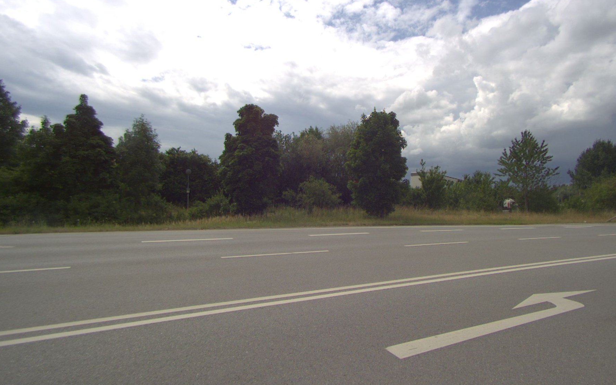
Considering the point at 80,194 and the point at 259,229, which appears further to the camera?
the point at 80,194

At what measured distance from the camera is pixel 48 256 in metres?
7.60

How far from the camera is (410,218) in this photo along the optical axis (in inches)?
903

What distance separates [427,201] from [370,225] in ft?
72.8

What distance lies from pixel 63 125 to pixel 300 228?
58.4 ft

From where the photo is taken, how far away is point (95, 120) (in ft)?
76.8

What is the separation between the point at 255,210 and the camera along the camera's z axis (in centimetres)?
2446

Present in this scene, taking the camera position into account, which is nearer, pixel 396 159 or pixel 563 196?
pixel 396 159

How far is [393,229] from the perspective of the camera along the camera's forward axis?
15.1 meters

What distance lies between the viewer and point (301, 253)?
8.54m

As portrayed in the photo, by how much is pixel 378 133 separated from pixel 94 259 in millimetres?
21643

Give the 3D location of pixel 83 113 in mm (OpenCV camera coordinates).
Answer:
(-15085, -5110, 22996)

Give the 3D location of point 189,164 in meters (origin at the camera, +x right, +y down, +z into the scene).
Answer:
(-11.13, -2.53, 32.26)

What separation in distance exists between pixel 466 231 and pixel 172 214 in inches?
710

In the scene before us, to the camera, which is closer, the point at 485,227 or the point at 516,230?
the point at 516,230

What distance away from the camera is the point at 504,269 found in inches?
278

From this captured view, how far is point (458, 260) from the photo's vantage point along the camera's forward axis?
26.9 ft

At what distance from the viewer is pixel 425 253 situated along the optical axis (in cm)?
904

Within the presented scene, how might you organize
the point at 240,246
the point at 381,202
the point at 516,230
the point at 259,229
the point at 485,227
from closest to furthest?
1. the point at 240,246
2. the point at 259,229
3. the point at 516,230
4. the point at 485,227
5. the point at 381,202

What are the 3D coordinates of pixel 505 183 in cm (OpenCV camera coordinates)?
(2335, -105, 4048)

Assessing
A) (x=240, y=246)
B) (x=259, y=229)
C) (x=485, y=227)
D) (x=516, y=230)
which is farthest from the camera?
(x=485, y=227)

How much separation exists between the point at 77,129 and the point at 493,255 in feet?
82.4

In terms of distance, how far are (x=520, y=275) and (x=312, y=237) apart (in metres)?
6.60
